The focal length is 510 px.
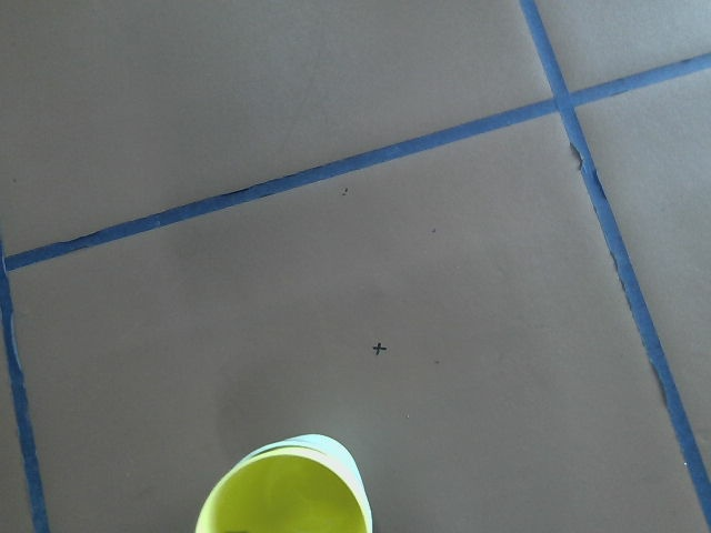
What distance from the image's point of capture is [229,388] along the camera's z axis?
0.330 metres

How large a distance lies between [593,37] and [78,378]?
415 mm

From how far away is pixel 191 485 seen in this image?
322mm

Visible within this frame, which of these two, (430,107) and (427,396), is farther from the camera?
(430,107)

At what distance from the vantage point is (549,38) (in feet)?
1.156

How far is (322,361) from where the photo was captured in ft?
1.079

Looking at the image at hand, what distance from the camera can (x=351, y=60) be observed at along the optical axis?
0.358m

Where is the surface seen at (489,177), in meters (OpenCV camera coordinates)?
(0.088, -0.058, 0.340)

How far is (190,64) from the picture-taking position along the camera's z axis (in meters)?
0.364

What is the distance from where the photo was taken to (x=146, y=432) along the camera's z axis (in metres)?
0.328

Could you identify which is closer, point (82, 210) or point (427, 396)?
point (427, 396)

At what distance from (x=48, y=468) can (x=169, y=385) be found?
93mm

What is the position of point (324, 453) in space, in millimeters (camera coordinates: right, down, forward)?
(-15, 91, 246)

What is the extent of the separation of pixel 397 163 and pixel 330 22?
114 mm

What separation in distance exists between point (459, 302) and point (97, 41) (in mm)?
317

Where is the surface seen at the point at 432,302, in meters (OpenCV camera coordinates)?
(0.049, 0.024, 0.331)

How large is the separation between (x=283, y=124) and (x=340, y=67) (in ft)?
0.186

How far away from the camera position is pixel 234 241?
34.4 cm

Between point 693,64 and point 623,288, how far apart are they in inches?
6.36

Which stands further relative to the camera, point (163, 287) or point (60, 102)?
point (60, 102)

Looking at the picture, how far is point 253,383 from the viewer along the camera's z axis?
1.080ft
